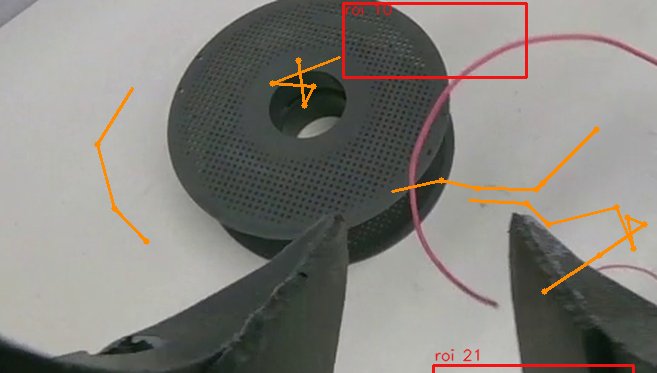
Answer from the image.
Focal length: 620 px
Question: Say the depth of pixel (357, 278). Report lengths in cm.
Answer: The camera is 44.2 cm from pixel (357, 278).

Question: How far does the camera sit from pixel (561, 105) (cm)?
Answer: Depth: 46.0 cm.

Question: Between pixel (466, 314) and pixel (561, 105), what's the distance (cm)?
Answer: 18.0 cm or so.

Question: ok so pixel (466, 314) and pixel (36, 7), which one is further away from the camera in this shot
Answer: The more distant is pixel (36, 7).

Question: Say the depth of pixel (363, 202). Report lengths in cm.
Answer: Roughly 39.6 cm from the viewpoint.

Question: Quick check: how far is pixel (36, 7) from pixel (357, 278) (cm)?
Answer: Around 42.5 cm.

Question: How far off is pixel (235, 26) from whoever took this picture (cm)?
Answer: 48.1 cm from the camera.

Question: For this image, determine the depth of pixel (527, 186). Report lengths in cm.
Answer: Close to 43.9 cm.

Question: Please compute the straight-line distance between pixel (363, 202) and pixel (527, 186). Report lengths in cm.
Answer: roughly 13.1 cm

